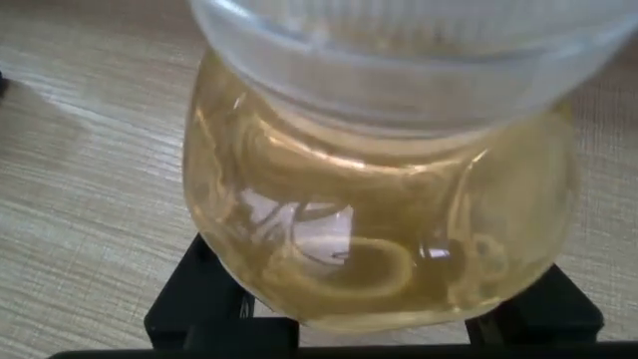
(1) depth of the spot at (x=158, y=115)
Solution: 20.0 cm
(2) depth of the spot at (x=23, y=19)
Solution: 23.0 cm
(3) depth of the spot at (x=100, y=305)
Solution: 16.4 cm
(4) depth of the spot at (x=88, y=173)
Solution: 18.9 cm
